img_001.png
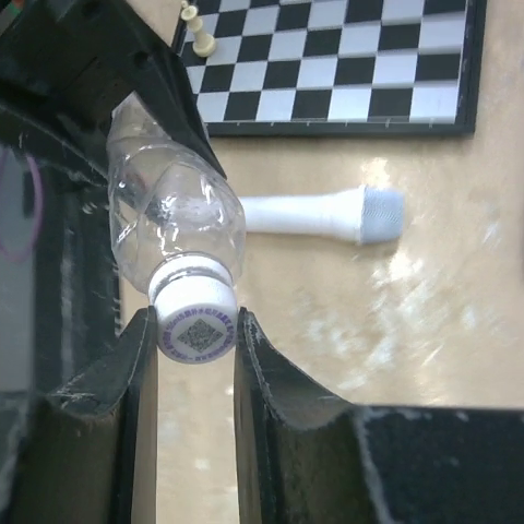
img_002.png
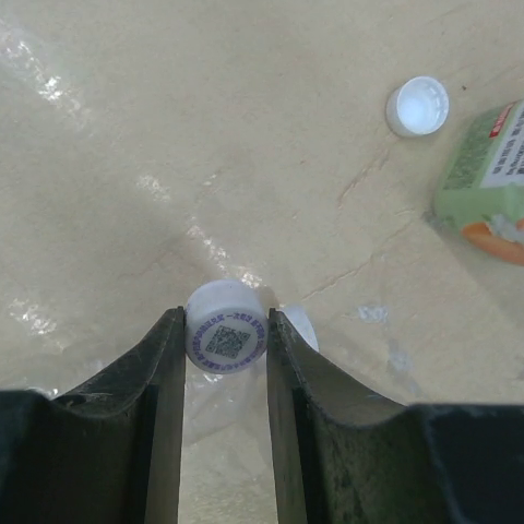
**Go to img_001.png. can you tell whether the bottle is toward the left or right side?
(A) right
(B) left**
(B) left

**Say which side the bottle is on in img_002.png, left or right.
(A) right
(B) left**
(A) right

